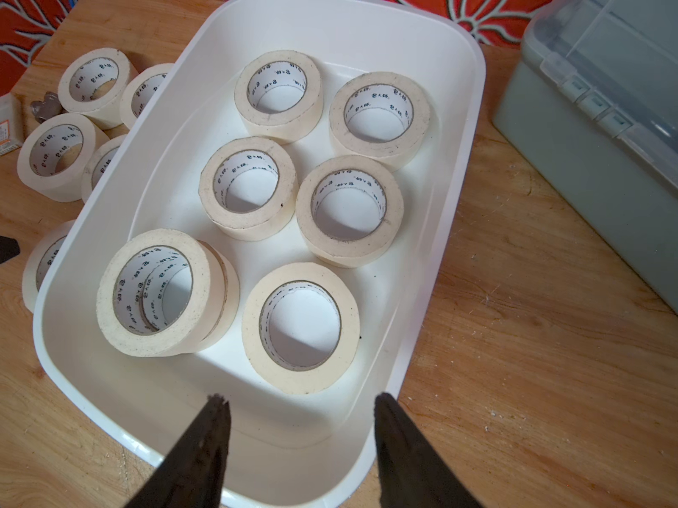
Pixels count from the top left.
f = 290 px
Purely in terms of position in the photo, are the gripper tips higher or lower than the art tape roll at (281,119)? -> lower
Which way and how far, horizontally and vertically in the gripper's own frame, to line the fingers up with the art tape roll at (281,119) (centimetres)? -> 2.6cm to the left; 6.3cm up
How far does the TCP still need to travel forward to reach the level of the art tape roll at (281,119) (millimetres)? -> 321mm
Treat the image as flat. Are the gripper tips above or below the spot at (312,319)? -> below
